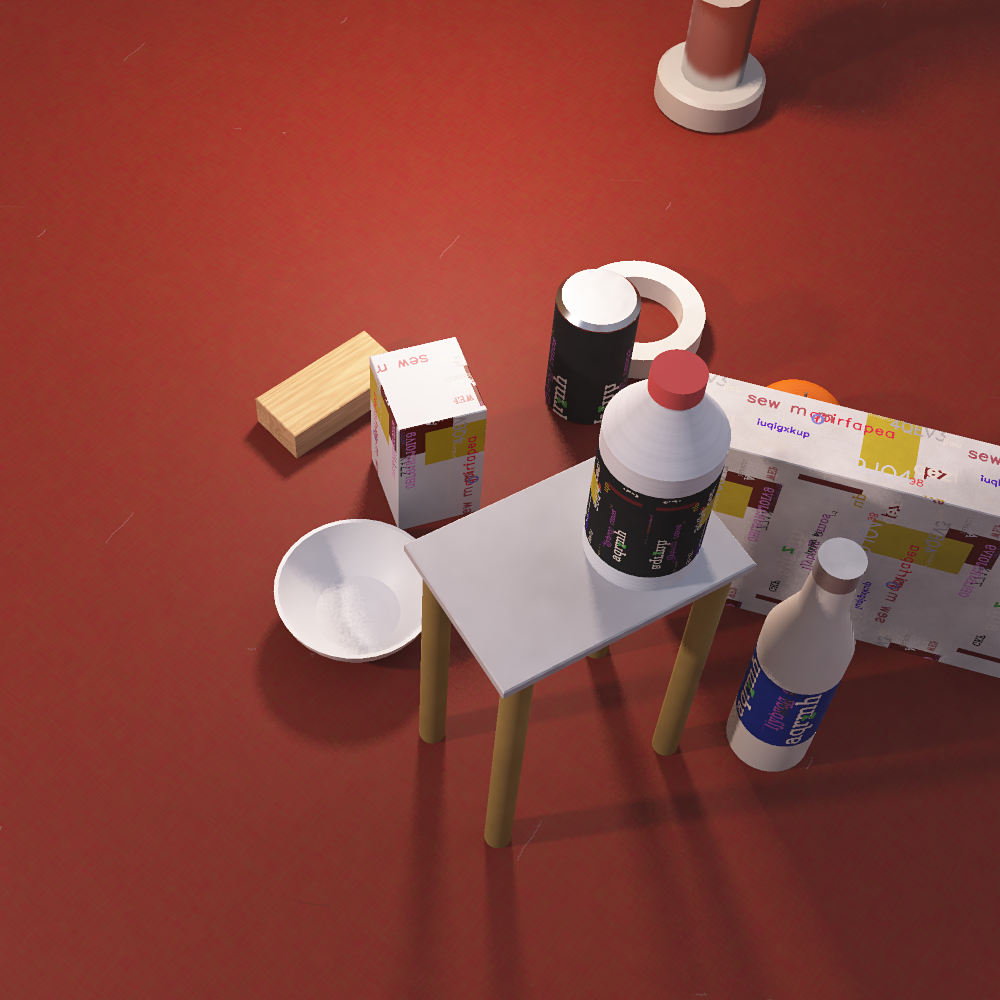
Input: Find the distance between the bottle at <798, 662> and the camera. Roughly is fine.
Output: About 98 cm
Input: Estimate how far from the lens the can at <591, 343> is. Roughly is fine.
Output: About 118 cm
Input: How distant is the bottle at <798, 662> from the box at <427, 432>? Roughly is fine.
Output: About 31 cm
